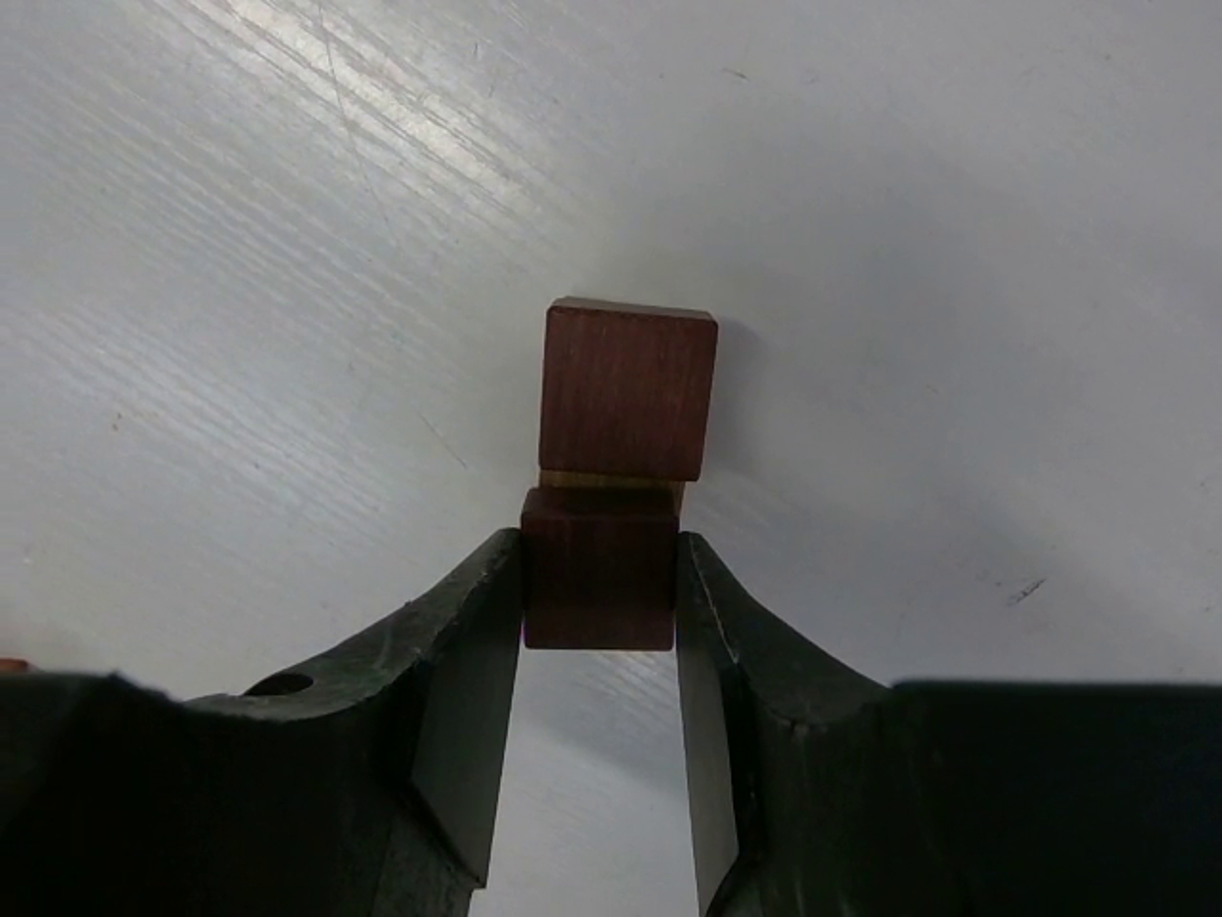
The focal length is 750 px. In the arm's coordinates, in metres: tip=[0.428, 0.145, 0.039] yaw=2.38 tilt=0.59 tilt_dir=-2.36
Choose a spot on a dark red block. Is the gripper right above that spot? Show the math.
Dark red block: pixel (600, 545)
Going straight down, the gripper lands at: (598, 549)
Error right in the image: about 0.000 m
Error up in the image: about 0.006 m
Image right, in the arm's axes = (cos(yaw), sin(yaw)) = (cos(2.38), sin(2.38)) = (-0.724, 0.690)
Image up, in the arm's axes = (-sin(yaw), cos(yaw)) = (-0.690, -0.724)
Move = error right * image right + error up * image up = 0.000 * (-0.724, 0.690) + 0.006 * (-0.690, -0.724) = (-0.004, -0.004) m
Goal = tip + move = (0.428, 0.145) + (-0.004, -0.004) = (0.424, 0.141) m
Distance to move = sqrt((-0.004)^2 + (-0.004)^2) = 0.006 m
Lined up (within 0.02 m)? 0.006 < 0.02, so yes
